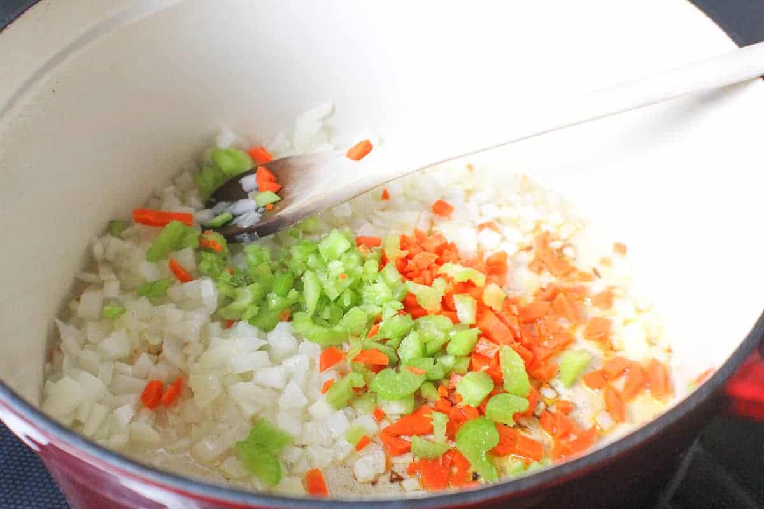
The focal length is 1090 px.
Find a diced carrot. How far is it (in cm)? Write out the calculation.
Pixel: (160, 217)
Endpoints: (133, 215), (192, 219)
Size in pixels = √((192 − 133)² + (219 − 215)²) = 59 px
Real size ≈ 2.1 cm
Distance = focal length × real size / size in pixels = 1090 × 2.1 / 59 = 38.8 cm
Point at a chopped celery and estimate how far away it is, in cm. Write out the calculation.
Pixel: (479, 446)
Endpoints: (472, 419), (488, 481)
Size in pixels = √((488 − 472)² + (481 − 419)²) = 64 px
Real size ≈ 1.9 cm
Distance = focal length × real size / size in pixels = 1090 × 1.9 / 64 = 32.4 cm
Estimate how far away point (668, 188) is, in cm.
36.4
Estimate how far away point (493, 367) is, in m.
0.342
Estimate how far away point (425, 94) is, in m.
0.397
